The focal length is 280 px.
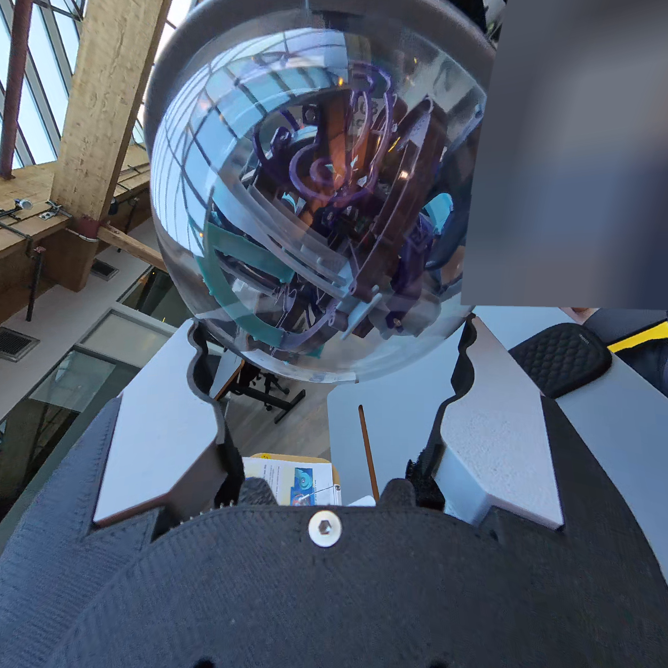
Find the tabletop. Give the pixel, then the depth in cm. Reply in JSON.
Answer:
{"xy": [415, 426], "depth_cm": 72.6}

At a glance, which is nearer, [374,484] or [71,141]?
[374,484]

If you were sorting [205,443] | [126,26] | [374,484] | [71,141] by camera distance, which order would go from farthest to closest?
[71,141] → [126,26] → [374,484] → [205,443]

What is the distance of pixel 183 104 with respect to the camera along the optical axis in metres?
0.082

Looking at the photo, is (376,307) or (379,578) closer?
(379,578)

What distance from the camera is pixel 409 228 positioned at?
0.088 m

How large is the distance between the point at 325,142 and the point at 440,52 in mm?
36

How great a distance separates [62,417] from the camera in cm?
349.7

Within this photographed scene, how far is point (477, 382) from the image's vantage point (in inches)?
3.41

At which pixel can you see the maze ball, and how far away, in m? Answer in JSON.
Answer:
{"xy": [318, 202], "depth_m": 0.087}

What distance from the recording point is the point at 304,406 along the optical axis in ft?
9.172

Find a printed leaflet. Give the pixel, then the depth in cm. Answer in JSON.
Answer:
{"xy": [300, 484], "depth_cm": 64.5}

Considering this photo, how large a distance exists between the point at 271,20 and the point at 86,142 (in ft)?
16.515

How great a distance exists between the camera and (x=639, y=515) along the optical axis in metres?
0.379

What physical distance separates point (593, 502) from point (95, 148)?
5104 mm

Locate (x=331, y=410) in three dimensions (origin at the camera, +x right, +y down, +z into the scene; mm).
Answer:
(-8, 287, 1049)

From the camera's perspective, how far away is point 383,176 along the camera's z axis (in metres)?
0.084

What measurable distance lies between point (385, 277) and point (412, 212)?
0.069 ft

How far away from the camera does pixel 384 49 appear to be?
0.073 metres

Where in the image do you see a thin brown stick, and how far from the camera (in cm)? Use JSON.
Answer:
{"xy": [368, 452], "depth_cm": 81.2}

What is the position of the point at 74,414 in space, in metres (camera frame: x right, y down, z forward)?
(-3.308, 1.033, 3.579)
